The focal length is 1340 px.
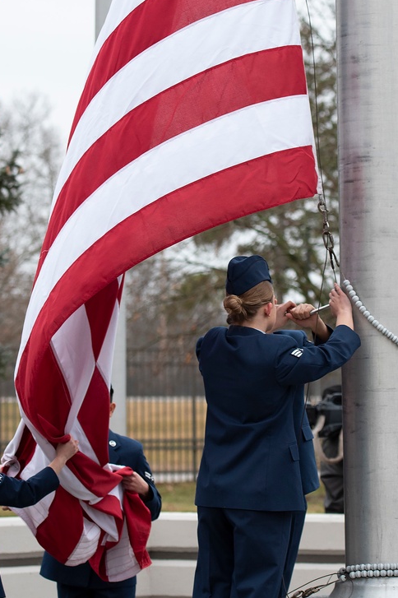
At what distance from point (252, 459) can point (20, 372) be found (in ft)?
3.95

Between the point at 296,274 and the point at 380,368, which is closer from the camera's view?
the point at 380,368

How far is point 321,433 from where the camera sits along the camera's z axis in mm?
10564

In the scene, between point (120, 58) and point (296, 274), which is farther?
point (296, 274)

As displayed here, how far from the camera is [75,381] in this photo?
238 inches

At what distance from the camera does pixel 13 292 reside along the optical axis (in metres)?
45.4

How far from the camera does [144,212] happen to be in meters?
5.42

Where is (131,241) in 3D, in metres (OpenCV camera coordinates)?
(-0.27, -0.23, 5.40)

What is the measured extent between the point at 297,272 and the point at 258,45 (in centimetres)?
1455

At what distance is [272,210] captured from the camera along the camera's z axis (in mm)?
20757

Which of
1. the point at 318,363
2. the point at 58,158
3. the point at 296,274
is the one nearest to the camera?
the point at 318,363

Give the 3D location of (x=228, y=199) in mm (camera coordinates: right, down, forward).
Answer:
(116, -395, 5289)

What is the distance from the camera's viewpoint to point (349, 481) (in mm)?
5450

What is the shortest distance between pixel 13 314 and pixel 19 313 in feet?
3.00

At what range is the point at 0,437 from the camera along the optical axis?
22.0 m

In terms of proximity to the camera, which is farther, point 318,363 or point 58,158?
point 58,158

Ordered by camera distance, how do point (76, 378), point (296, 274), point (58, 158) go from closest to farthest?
point (76, 378), point (296, 274), point (58, 158)

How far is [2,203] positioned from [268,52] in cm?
1226

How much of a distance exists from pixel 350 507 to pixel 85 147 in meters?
1.90

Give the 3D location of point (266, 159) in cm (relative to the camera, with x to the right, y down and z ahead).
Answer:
(27, -56, 532)

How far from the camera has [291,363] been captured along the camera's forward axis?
16.7 ft

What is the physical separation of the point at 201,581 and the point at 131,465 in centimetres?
152

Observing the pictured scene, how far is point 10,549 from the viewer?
9356 millimetres
